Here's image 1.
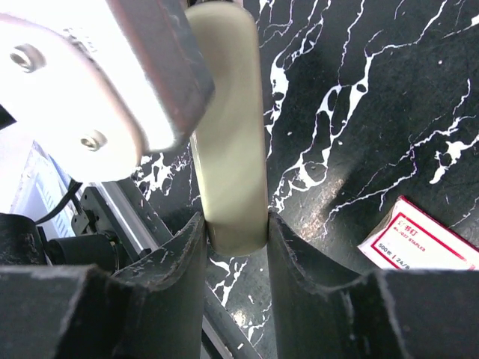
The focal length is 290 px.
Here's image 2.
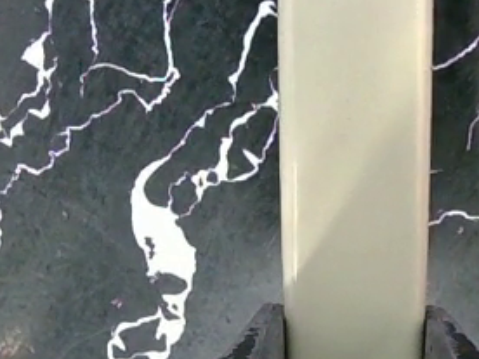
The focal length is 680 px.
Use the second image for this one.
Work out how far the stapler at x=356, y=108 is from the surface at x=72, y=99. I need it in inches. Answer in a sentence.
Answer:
The stapler at x=356, y=108 and the surface at x=72, y=99 sit about 3.6 inches from each other.
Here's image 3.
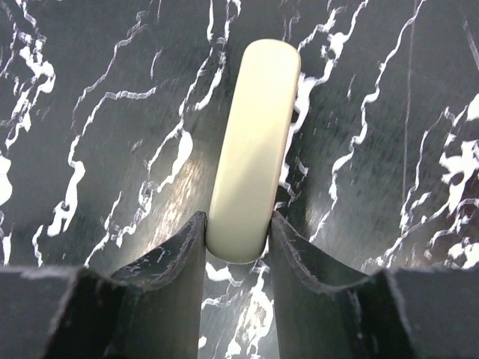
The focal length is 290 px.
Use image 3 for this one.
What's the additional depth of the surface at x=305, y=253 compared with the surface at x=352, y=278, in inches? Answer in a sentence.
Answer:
Taking the surface at x=352, y=278 as the reference, the surface at x=305, y=253 is farther away by 0.9 inches.
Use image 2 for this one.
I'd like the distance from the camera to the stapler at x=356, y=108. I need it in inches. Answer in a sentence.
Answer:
The distance from the camera to the stapler at x=356, y=108 is 4.5 inches.
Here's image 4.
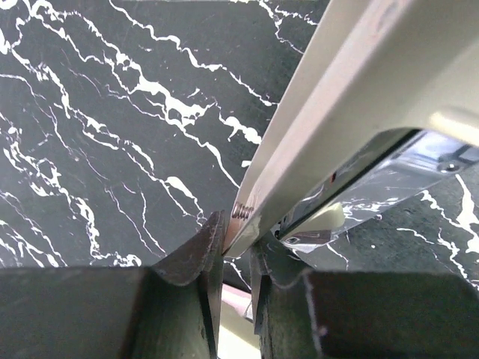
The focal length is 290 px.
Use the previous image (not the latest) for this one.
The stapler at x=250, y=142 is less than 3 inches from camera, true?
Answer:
No
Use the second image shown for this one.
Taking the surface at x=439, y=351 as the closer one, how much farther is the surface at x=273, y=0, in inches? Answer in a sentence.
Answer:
From the camera, the surface at x=273, y=0 is more distant than the surface at x=439, y=351 by 2.2 inches.
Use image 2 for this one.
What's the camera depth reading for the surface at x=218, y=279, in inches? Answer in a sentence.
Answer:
The distance between the lens and the surface at x=218, y=279 is 7.5 inches.
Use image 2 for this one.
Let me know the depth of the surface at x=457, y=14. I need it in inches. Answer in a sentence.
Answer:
Relative to the camera, the surface at x=457, y=14 sits at a depth of 6.1 inches.
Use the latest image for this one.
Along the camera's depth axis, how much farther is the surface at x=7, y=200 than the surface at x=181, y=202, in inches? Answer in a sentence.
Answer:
Subtracting the depth of the surface at x=181, y=202 from that of the surface at x=7, y=200 gives 4.7 inches.
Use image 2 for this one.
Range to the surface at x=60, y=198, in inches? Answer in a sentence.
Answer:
Measured from the camera, the surface at x=60, y=198 is 7.6 inches away.
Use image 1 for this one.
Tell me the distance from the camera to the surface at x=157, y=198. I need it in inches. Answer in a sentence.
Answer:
Seen from the camera, the surface at x=157, y=198 lies at a depth of 12.0 inches.
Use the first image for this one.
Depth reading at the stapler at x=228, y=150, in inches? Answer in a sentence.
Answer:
Judging by eye, the stapler at x=228, y=150 is 4.1 inches from the camera.
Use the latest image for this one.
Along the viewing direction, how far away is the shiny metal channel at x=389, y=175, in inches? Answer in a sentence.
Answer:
The camera sees the shiny metal channel at x=389, y=175 at a depth of 3.6 inches.
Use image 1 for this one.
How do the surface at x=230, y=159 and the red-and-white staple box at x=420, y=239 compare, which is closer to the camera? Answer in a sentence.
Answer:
Comparing the surface at x=230, y=159 with the red-and-white staple box at x=420, y=239, the nearer to the camera is the surface at x=230, y=159.
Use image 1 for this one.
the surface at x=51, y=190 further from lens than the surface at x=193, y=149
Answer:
Yes
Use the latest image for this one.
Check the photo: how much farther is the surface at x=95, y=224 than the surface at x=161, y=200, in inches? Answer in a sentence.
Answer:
The depth gap between the surface at x=161, y=200 and the farther surface at x=95, y=224 is 1.8 inches.
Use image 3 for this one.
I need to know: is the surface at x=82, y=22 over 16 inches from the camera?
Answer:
No
